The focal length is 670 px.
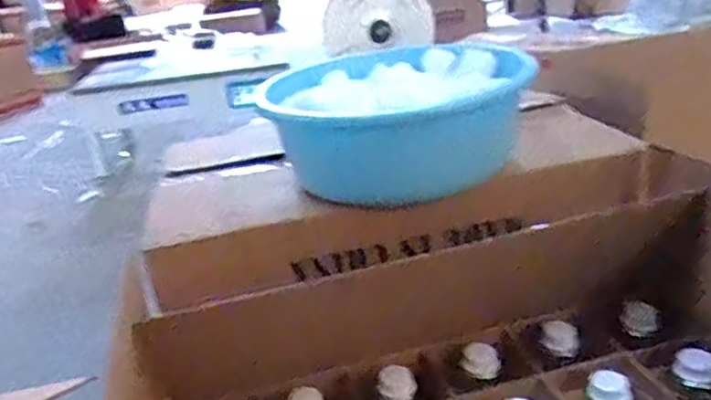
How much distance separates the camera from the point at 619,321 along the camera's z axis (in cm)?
84.5

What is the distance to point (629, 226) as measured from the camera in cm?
76.4

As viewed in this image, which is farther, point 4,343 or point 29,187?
point 29,187

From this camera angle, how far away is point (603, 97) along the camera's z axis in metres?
1.24

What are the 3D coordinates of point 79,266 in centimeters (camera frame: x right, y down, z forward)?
(-94.7, 22.8, 229.2)

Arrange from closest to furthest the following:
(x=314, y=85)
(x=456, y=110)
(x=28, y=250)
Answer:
(x=456, y=110) < (x=314, y=85) < (x=28, y=250)

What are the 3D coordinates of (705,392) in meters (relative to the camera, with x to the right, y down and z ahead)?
(0.382, 0.210, 0.729)

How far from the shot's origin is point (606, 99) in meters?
1.23

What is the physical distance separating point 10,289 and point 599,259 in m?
1.98

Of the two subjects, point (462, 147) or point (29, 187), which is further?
point (29, 187)

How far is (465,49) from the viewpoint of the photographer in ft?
2.98

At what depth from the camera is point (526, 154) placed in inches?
39.14

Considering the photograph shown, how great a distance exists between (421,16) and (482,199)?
1.51m

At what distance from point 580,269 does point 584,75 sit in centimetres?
55.7

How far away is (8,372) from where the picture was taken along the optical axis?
6.676 feet

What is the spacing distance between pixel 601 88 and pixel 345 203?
67.3 cm

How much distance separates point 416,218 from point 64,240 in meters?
1.87

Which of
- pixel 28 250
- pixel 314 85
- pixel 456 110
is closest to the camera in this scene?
pixel 456 110

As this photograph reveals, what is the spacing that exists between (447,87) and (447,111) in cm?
22.2

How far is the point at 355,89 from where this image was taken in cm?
88.9

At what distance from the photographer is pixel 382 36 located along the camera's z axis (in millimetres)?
2362

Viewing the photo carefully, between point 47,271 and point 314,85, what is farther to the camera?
point 47,271

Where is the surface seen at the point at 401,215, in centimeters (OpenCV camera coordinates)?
(5.6, 2.0, 81.6)
